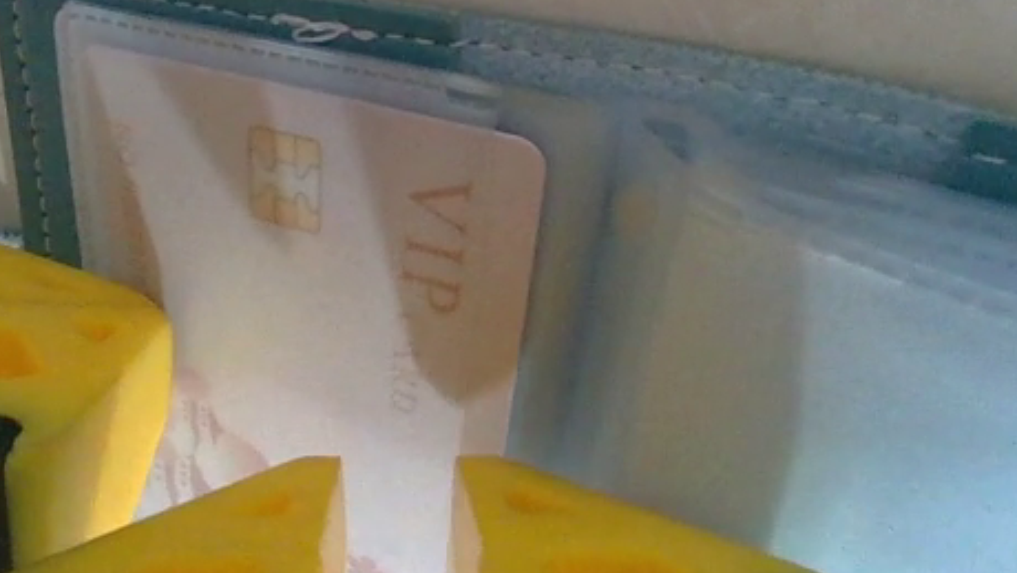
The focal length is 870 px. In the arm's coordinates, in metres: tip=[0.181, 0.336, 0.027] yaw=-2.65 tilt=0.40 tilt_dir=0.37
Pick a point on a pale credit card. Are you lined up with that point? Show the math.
Pale credit card: pixel (337, 246)
Going straight down, the gripper lands at: (423, 452)
Error right in the image ≈ -0.010 m
Error up in the image ≈ 0.025 m
Image right, in the arm's axes = (cos(yaw), sin(yaw)) = (cos(-2.65), sin(-2.65)) = (-0.882, -0.472)
Image up, in the arm's axes = (-sin(yaw), cos(yaw)) = (0.472, -0.882)
Move = error right · image right + error up · image up = -0.010 · (-0.882, -0.472) + 0.025 · (0.472, -0.882) = (0.021, -0.017) m
Target = tip + move = (0.181, 0.336) + (0.021, -0.017) = (0.202, 0.319) m
Length of the move = √(0.021² + (-0.017)²) = 0.027 m
Lined up (within 0.02 m)? 0.027 ≥ 0.02, so no
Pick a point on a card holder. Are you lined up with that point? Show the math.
Card holder: pixel (814, 326)
Going straight down, the gripper lands at: (423, 452)
Error right in the image ≈ 0.036 m
Error up in the image ≈ 0.029 m
Image right, in the arm's axes = (cos(yaw), sin(yaw)) = (cos(-2.65), sin(-2.65)) = (-0.882, -0.472)
Image up, in the arm's axes = (-sin(yaw), cos(yaw)) = (0.472, -0.882)
Move = error right · image right + error up · image up = 0.036 · (-0.882, -0.472) + 0.029 · (0.472, -0.882) = (-0.018, -0.043) m
Target = tip + move = (0.181, 0.336) + (-0.018, -0.043) = (0.163, 0.293) m
Length of the move = √((-0.018)² + (-0.043)²) = 0.047 m
Lined up (within 0.02 m)? 0.047 ≥ 0.02, so no
